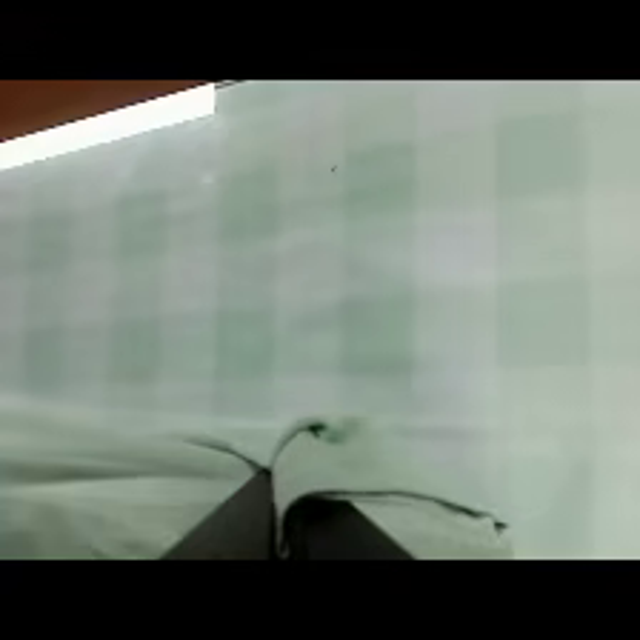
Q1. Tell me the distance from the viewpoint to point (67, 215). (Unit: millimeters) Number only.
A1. 454

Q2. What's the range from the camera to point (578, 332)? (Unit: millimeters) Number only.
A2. 296

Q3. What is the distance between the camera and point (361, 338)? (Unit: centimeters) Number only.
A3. 34.2

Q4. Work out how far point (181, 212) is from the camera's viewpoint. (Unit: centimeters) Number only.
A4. 40.8

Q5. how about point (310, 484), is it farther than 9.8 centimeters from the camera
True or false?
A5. True

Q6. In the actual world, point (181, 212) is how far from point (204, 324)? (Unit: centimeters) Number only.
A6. 7.6

